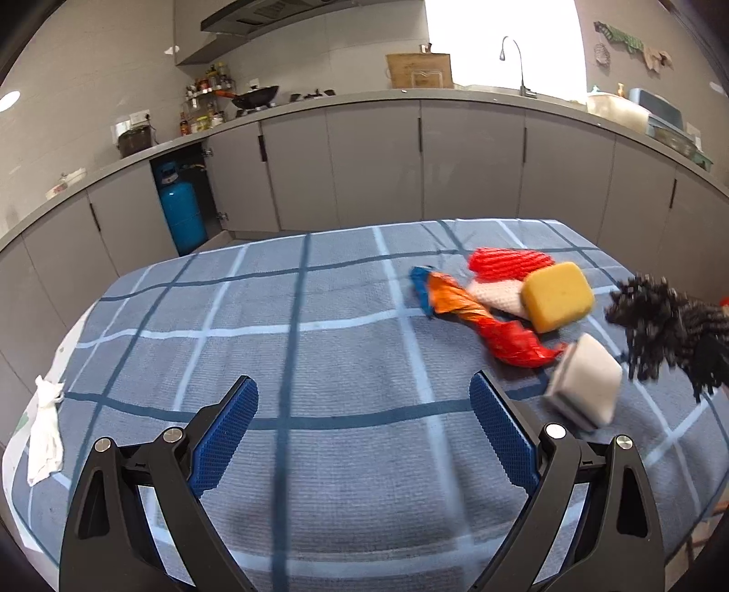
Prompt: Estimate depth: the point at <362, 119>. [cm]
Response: ~103.3 cm.

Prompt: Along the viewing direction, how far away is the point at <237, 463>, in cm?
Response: ~15.8 cm.

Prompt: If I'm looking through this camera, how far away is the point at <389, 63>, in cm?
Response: ~113.1 cm.

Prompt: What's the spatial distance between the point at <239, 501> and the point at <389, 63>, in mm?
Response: ~1746 mm.

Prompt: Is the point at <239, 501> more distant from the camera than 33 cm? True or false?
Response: False.

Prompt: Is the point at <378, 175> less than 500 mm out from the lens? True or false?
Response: False.

